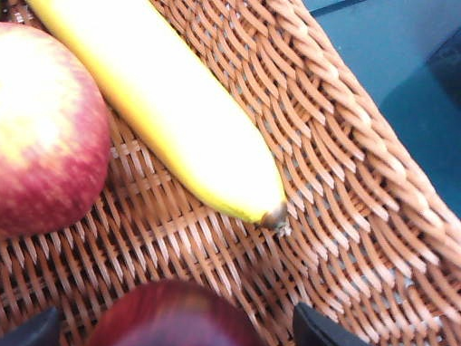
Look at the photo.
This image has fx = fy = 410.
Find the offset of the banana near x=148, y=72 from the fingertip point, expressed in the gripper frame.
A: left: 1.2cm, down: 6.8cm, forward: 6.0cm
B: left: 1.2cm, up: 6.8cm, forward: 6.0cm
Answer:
B: left: 1.2cm, up: 6.8cm, forward: 6.0cm
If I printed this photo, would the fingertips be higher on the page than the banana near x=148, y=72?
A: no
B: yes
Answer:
A: no
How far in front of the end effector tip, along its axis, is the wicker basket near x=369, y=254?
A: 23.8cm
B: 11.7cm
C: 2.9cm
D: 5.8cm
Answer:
C: 2.9cm
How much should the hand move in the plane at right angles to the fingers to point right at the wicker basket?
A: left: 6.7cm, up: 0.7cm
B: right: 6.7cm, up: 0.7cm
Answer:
B: right: 6.7cm, up: 0.7cm
